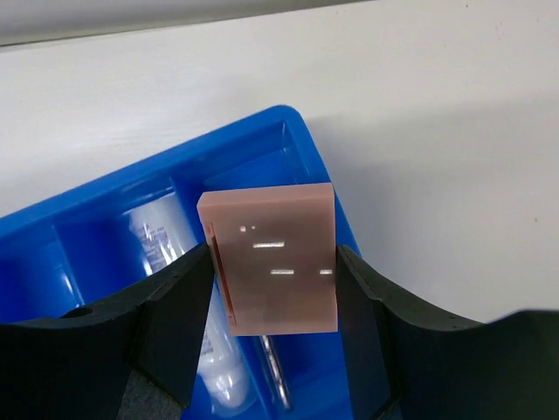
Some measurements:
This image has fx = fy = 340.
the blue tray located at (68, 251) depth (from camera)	22.1 cm
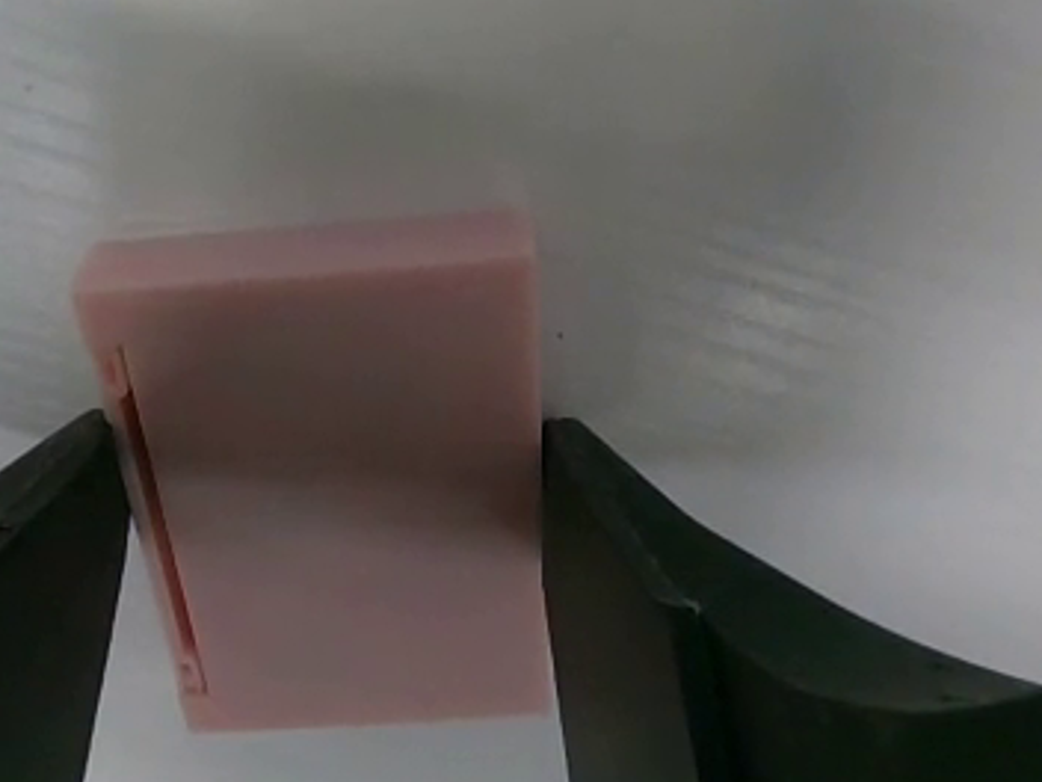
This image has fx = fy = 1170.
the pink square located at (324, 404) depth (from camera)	13.1 cm
